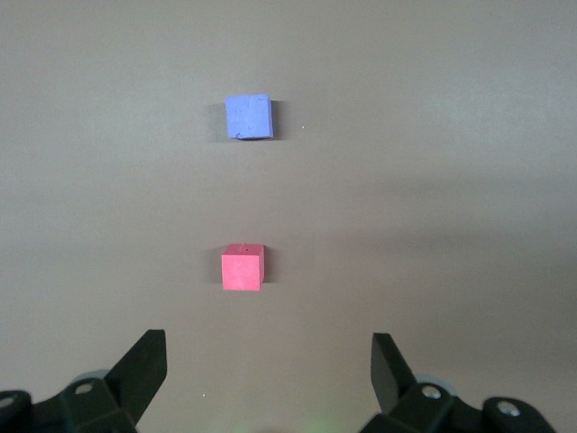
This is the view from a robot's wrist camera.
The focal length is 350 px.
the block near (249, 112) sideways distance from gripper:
Left by 2.0 inches.
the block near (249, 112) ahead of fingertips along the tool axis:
14.0 inches.
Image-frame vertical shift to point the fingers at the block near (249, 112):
Up.
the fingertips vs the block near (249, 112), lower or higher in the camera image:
Lower.
